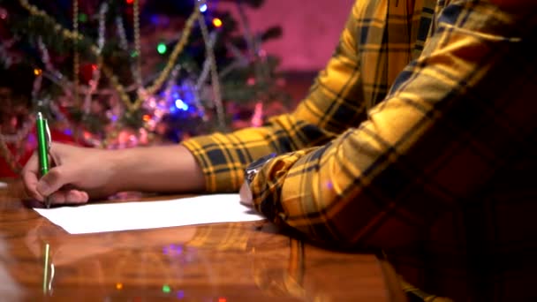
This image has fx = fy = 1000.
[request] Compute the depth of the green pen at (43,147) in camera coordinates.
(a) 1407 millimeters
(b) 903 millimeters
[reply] a
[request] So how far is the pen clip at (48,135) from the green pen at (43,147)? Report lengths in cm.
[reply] 1.8 centimeters
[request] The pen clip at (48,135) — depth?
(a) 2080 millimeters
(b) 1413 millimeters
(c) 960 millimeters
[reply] b
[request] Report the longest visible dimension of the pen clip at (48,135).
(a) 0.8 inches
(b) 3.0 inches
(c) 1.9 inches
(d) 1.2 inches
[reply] c
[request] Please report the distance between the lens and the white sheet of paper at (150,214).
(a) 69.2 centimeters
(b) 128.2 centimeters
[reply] b
